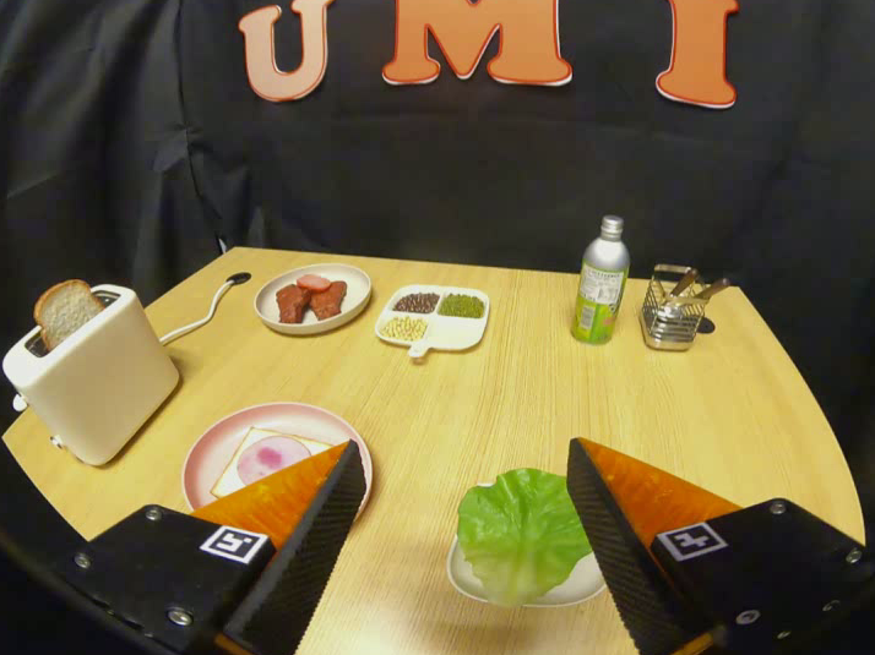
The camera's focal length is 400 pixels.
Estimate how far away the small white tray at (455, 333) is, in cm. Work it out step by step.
Real span ≈ 16.7 cm
Edge pixels: (375, 321), (488, 321)
Span in pixels = 488 − 375 = 113 px
Distance from the camera = focal length × real span / span in pixels = 400 × 16.7 / 113 = 59.1 cm
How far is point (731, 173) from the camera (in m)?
0.628
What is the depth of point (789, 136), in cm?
55.2
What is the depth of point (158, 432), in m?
0.357
